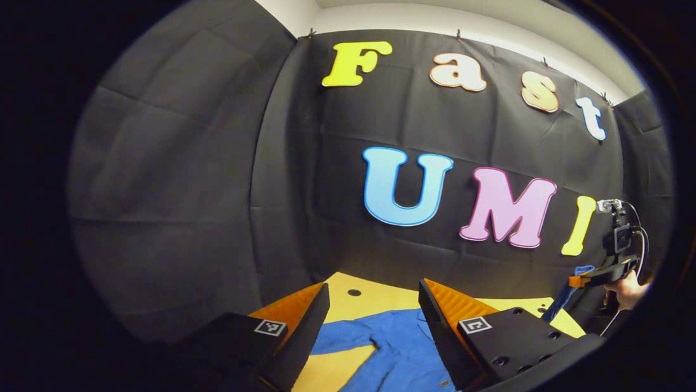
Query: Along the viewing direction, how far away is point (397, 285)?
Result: about 77 cm
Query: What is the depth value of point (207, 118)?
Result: about 54 cm
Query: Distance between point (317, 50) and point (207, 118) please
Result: about 62 cm
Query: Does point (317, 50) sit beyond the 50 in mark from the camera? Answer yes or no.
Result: no
